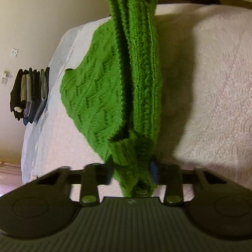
Operator: Give me the depth of the point at <53, 151>. Report lengths in millimeters.
Robot: 466 mm.
Operator: Tell me how far into the scene the point at <109, 215> sits, measured from the camera. Report lengths in millimeters.
Robot: 54 mm.
Operator: Which one's further back, the point at <60, 134> or the point at <201, 185>?
Robot: The point at <60, 134>.
Operator: What distance separates the point at <45, 128> from the camera in millimeters?
Robot: 612 mm.
Operator: depth of the point at <22, 40>
Report lengths in millimeters.
Robot: 1020 mm.
Operator: How far off is the point at <201, 185> from the point at <45, 128> in millimeters?
Robot: 689 mm.
Operator: For this image, determine the depth of the point at <59, 140>. Report lengths in millimeters.
Robot: 437 mm.
Operator: Kindly provide the distance between the point at <59, 140> and the point at <53, 151>. Report lengths in millimeters.
Robot: 65 mm.
